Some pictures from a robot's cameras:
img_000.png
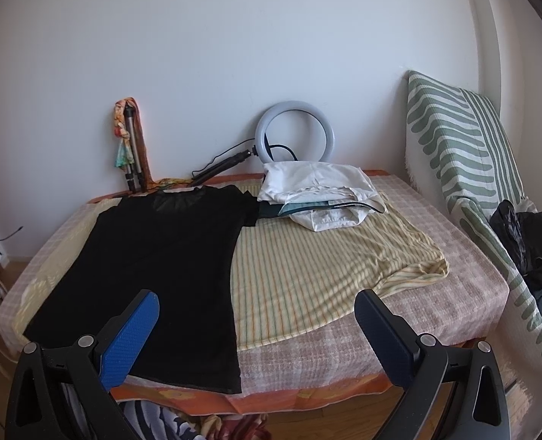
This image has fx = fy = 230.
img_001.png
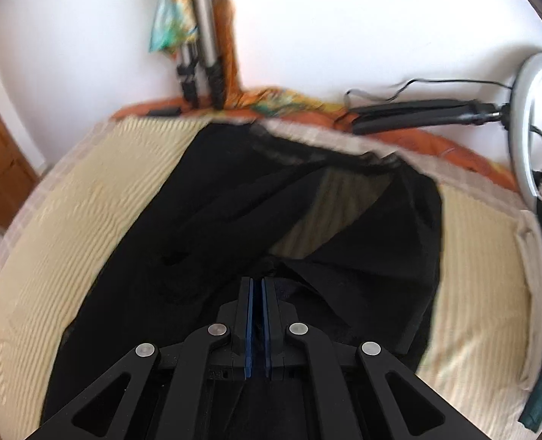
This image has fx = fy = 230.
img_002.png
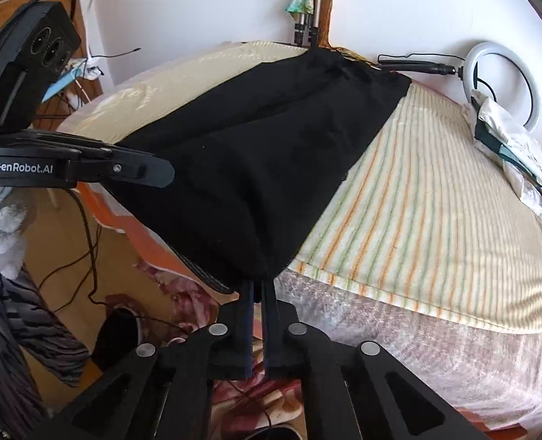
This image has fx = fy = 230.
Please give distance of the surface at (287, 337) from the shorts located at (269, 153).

approximately 0.130 m

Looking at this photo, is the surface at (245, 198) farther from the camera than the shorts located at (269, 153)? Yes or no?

no

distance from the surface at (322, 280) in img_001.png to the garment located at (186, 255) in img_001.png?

approximately 0.092 m

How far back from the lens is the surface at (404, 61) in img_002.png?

approximately 0.399 m

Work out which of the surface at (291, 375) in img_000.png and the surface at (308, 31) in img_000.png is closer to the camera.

the surface at (291, 375) in img_000.png

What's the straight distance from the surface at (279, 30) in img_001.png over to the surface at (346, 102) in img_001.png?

approximately 0.133 m

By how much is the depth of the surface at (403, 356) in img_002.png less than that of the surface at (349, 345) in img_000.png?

0.144 m

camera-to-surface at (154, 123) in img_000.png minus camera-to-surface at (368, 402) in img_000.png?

approximately 0.215 m

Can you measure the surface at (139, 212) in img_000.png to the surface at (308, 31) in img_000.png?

approximately 0.730 m

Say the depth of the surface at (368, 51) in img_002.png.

approximately 0.465 m

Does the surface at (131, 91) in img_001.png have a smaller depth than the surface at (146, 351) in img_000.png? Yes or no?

no

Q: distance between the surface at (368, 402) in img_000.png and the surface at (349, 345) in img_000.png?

approximately 0.392 m

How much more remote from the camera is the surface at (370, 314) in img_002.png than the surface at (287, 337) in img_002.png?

approximately 0.040 m

